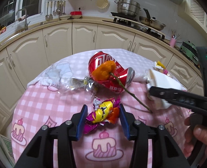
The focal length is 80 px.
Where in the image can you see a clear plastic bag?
(58,72)

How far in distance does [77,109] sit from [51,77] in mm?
106

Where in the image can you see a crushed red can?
[101, 58]

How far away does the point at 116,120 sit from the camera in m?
0.106

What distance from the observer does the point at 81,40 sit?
37.16 inches

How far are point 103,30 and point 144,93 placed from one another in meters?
0.818

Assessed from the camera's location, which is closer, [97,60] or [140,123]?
[140,123]

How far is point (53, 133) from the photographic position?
0.194ft

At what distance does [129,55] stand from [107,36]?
60.5 centimetres

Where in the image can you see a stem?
(132,94)

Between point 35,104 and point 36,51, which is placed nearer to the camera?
point 35,104

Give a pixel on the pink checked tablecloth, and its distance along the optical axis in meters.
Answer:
(47, 103), 0.128 meters

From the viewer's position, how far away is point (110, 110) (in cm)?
9.7

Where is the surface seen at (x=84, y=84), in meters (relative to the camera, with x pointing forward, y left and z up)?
(0.152, 0.034, -0.001)

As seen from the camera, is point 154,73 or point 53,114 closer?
point 53,114

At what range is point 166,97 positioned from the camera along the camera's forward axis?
0.322 feet

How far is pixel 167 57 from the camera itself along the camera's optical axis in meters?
0.583

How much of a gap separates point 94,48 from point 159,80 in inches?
36.45

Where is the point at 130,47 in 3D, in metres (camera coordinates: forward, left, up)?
(0.732, -0.261, 0.358)

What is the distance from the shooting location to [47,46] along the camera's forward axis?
0.719 metres

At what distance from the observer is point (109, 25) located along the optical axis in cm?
68.1

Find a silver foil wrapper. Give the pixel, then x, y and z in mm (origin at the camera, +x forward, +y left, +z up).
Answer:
(88, 83), at (151, 28, 2)
